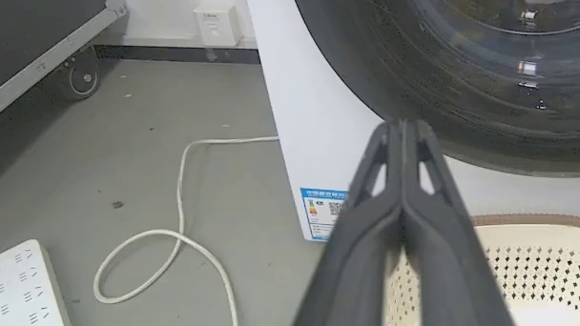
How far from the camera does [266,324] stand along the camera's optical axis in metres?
0.680

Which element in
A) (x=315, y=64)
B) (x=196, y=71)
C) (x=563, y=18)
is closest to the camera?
(x=563, y=18)

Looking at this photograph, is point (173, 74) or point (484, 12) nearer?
point (484, 12)

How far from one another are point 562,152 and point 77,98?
1.135m

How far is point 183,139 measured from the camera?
1.045 m

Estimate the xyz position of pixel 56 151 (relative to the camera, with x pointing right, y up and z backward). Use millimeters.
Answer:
(-473, 30, -1108)

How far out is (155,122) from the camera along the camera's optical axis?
111.9 centimetres

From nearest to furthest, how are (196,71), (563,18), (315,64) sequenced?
(563,18) → (315,64) → (196,71)

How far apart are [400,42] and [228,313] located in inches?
18.11

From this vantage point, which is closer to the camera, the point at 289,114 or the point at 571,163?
the point at 571,163

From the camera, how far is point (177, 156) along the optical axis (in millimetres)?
1008

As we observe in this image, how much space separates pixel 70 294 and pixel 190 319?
20.7 cm

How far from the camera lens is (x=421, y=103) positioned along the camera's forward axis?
1.491 ft

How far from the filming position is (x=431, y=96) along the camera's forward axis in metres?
0.447

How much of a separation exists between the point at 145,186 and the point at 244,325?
38.4 centimetres

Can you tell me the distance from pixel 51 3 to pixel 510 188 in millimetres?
977

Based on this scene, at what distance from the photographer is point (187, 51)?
4.220ft

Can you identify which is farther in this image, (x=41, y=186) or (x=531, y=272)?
(x=41, y=186)

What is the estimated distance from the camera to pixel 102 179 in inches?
39.48

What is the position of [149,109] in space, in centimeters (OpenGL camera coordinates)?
(-31.4, 12.6, -116.9)

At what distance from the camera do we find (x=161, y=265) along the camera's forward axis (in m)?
0.802

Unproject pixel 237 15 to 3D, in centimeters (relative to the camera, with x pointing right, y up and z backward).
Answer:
(-12.8, 35.4, -115.8)

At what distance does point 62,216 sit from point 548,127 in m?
0.837
